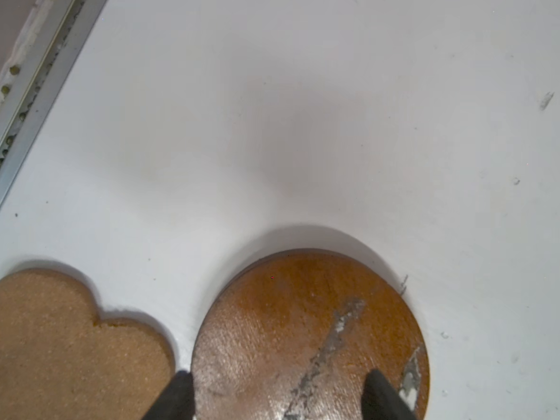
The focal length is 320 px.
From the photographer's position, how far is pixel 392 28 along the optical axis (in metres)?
0.150

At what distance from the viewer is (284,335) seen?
0.483 ft

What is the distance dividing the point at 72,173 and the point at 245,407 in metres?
0.131

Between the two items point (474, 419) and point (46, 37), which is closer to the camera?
point (474, 419)

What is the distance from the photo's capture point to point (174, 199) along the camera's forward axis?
153 mm

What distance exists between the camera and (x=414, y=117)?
152 mm

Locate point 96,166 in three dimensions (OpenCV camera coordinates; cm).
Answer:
(-8.8, -2.0, 15.2)

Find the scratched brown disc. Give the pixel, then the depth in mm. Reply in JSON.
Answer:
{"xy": [309, 368], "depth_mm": 149}

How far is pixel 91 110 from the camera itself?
15.0 centimetres

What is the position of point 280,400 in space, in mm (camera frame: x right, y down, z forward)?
(0, 82, 150)

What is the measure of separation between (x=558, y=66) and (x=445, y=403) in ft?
0.527

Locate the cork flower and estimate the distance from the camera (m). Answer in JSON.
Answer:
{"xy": [38, 368], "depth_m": 0.151}

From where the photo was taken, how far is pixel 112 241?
0.154 metres

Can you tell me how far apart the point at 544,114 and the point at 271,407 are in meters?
0.182

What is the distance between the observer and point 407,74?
0.496 feet

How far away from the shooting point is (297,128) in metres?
0.152

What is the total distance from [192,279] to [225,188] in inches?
1.74

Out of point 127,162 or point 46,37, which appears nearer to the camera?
point 127,162
